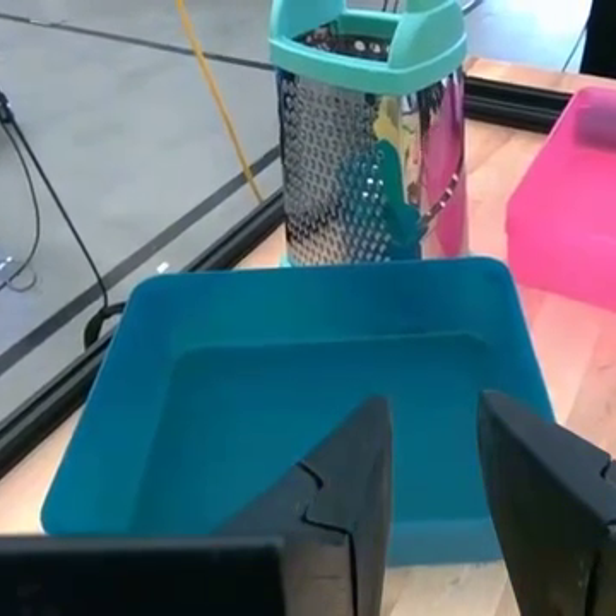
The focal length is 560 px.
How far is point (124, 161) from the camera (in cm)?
242.5
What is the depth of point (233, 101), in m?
2.792
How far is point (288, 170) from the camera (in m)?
0.407
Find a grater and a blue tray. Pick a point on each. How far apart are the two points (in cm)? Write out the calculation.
Grater: pixel (367, 62), depth ~ 31.4 cm
Blue tray: pixel (254, 351), depth ~ 41.3 cm
Gap in the image plane ~ 19.1 cm
Depth gap = 41.3 - 31.4 = 9.9 cm
Distance = sqrt(gap in the image plane**2 + depth gap**2) = sqrt(19.1**2 + 9.9**2) = 21.5 cm
